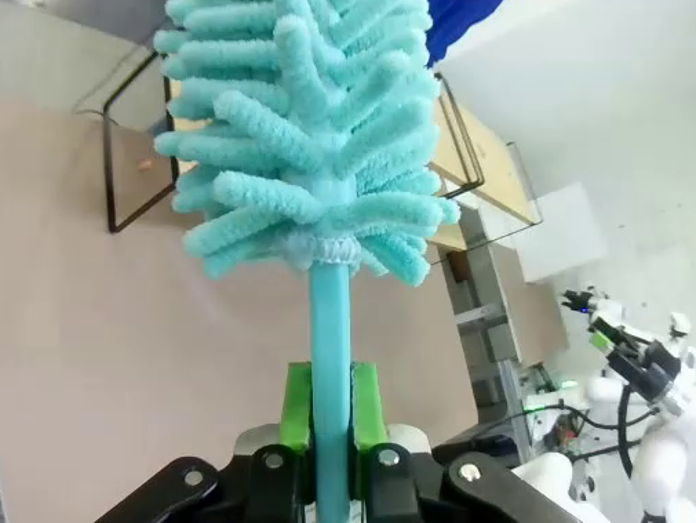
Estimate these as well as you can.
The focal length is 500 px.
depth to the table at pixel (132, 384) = 56cm
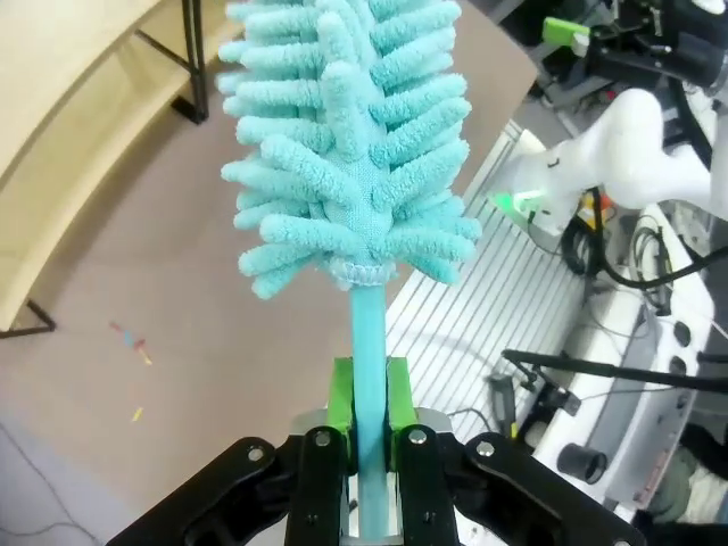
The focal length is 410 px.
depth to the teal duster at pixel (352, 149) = 10cm
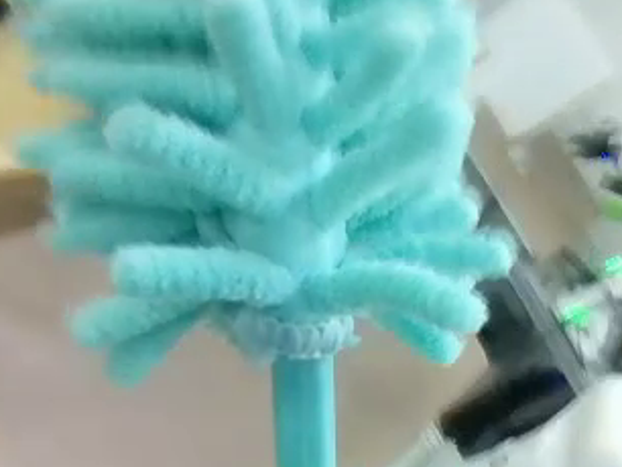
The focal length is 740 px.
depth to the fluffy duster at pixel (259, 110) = 10cm
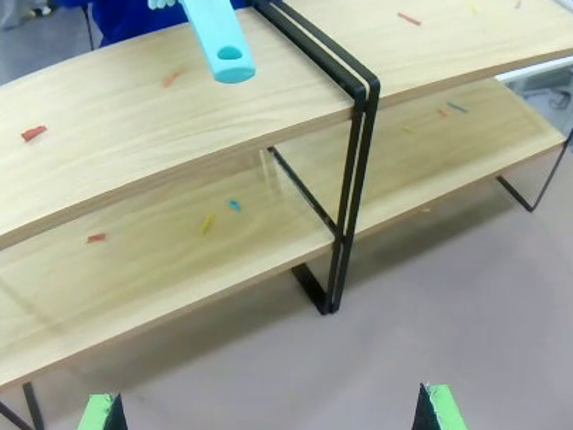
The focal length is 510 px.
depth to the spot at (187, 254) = 53cm
